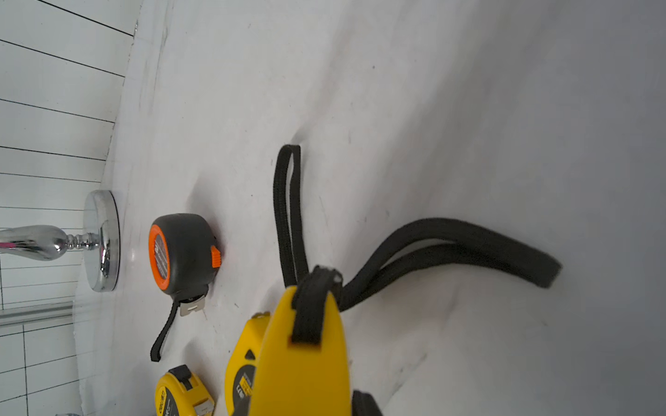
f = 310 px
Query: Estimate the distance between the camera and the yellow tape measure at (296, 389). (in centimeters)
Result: 6.0 centimetres.
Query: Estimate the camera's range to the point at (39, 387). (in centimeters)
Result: About 64.9 centimetres from the camera.
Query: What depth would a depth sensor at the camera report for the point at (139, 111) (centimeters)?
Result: The point at (139, 111) sits about 35.7 centimetres away.
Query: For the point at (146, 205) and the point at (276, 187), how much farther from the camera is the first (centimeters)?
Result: 16.9 centimetres, approximately.
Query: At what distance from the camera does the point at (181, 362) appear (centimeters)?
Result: It's 27.1 centimetres away.
